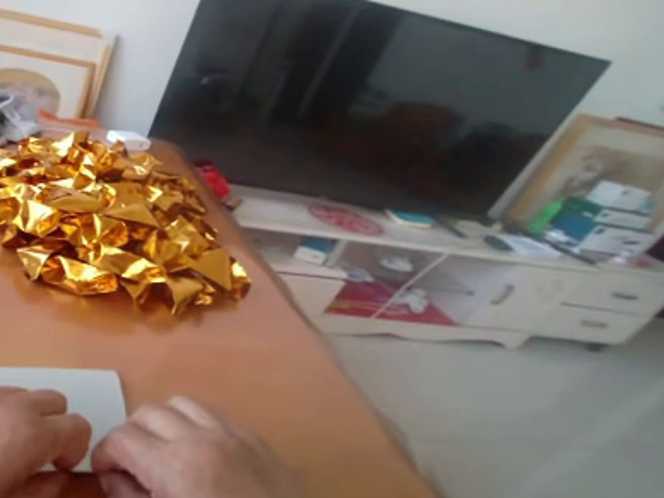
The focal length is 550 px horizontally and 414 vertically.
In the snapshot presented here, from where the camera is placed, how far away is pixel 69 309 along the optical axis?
19.12 inches

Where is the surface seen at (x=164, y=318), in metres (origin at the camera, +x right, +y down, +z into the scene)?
(-0.162, 0.096, 0.539)

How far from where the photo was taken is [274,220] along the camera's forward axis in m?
1.628

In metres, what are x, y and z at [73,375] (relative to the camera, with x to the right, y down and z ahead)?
(-0.189, 0.131, 0.390)

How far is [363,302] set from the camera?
227.1cm

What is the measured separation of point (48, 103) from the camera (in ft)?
4.511

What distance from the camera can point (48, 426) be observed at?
0.856 feet

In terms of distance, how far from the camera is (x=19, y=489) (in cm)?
24.6

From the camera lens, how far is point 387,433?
502 millimetres

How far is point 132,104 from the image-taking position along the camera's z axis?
4.699 feet

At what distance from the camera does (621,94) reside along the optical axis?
2.466 m

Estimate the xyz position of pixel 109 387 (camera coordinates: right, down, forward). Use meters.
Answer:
(-0.162, 0.142, 0.397)
